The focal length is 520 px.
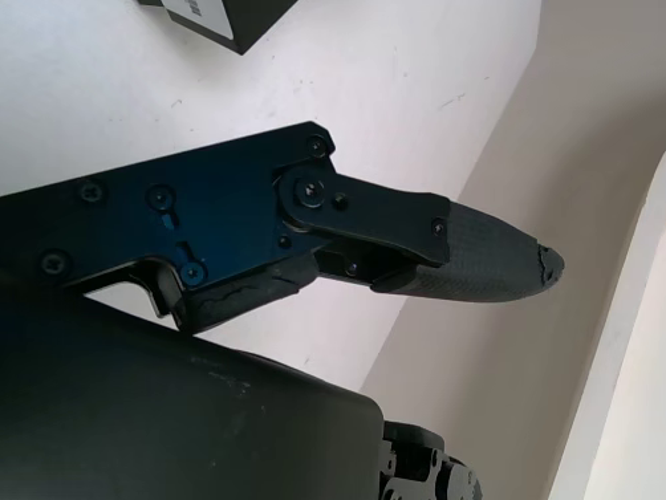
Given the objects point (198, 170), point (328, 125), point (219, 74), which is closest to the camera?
point (198, 170)

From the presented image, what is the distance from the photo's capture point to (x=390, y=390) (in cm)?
72.1

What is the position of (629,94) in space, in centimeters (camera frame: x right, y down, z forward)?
(47.4, -24.8, 82.5)

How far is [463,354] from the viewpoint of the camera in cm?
72.0

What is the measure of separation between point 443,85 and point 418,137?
6.8 centimetres

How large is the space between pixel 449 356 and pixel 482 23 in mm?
431

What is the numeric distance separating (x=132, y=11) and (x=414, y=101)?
34.4cm

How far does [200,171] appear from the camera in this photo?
0.084 metres

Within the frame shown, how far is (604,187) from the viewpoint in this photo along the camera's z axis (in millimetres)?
776

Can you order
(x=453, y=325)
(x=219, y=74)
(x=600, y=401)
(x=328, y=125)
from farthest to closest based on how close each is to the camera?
(x=453, y=325) > (x=600, y=401) > (x=328, y=125) > (x=219, y=74)

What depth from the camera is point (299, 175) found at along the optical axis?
3.51 inches

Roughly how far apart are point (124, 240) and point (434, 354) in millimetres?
690

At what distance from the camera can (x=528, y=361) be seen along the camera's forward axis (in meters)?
0.700

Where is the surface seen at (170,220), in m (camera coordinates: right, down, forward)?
(-0.025, -0.004, 0.080)

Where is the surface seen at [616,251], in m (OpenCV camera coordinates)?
(0.407, 0.002, 0.734)

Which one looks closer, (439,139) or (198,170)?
(198,170)

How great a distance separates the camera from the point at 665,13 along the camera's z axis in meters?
0.868

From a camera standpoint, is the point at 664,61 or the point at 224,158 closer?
the point at 224,158

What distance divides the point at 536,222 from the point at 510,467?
0.354 metres

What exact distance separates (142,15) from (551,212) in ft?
2.251

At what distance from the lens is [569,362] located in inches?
27.15

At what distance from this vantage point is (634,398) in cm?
65.7

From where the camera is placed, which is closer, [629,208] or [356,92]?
[356,92]
